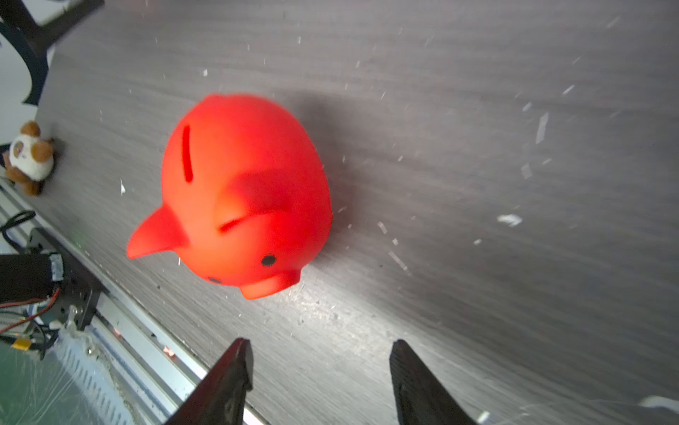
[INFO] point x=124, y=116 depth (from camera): 32.6cm
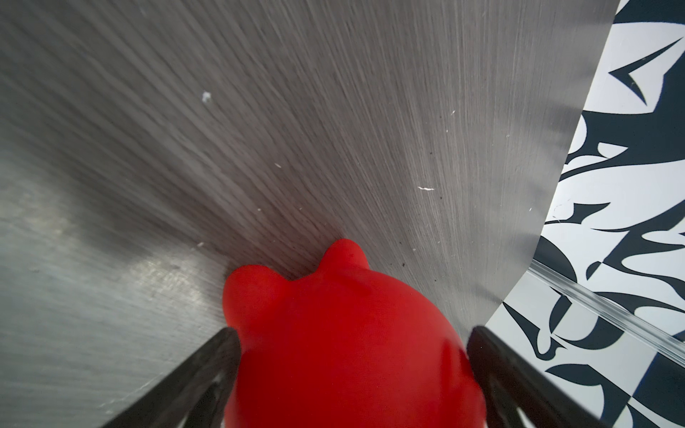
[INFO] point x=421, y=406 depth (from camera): 6.7cm
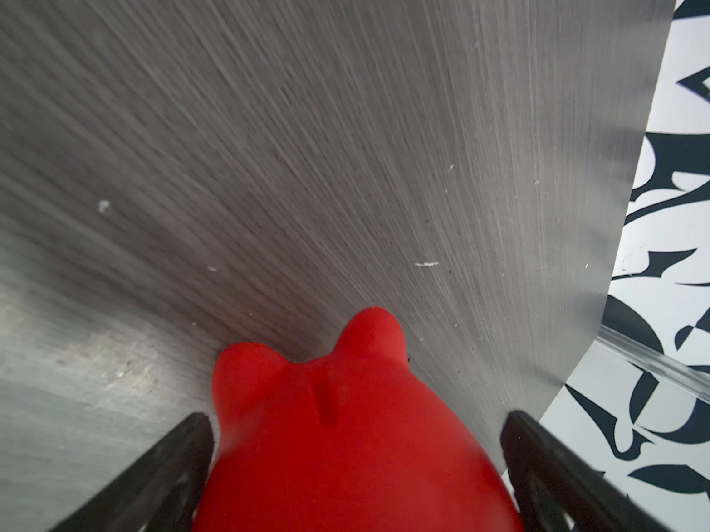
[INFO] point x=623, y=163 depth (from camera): 36.2cm
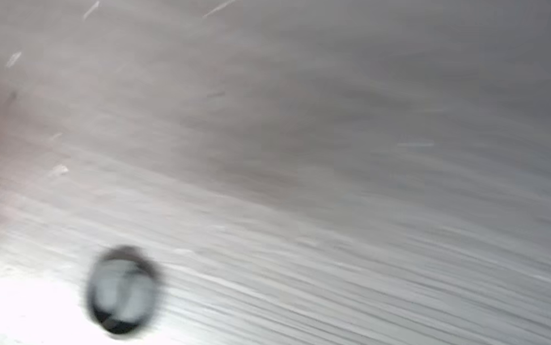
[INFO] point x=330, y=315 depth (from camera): 18.8cm
